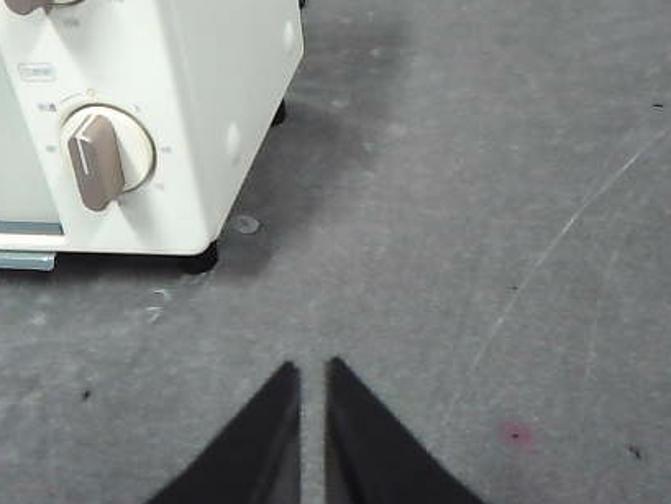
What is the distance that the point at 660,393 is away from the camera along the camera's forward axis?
265 millimetres

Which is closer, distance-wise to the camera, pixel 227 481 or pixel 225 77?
pixel 227 481

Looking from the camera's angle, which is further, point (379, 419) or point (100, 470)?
point (100, 470)

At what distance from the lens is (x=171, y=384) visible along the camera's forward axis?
11.15 inches

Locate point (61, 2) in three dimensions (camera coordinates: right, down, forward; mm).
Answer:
(-90, -82, 237)

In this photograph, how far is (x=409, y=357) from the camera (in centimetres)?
28.6

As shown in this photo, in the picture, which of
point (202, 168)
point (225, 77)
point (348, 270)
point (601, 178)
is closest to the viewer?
point (202, 168)

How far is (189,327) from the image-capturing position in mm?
308

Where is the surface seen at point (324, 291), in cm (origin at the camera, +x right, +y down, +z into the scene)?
(-0.5, 1.7, 32.0)

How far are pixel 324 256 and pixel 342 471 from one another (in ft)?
0.796

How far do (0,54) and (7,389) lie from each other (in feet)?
0.418

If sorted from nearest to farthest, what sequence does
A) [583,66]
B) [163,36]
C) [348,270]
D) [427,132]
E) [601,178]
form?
[163,36]
[348,270]
[601,178]
[427,132]
[583,66]

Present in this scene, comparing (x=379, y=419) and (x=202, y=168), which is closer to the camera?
(x=379, y=419)

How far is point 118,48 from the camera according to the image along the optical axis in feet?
0.815

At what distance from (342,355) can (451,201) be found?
0.115 m

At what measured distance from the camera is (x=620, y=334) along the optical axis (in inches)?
11.35

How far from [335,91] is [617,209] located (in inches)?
7.89

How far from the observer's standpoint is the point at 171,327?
1.012 ft

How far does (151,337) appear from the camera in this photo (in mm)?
305

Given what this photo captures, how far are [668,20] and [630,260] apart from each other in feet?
0.922

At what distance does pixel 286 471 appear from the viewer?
3.87 inches

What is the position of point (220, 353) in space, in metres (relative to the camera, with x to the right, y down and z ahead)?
(-0.045, 0.040, 0.294)

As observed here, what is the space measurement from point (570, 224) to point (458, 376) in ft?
0.358
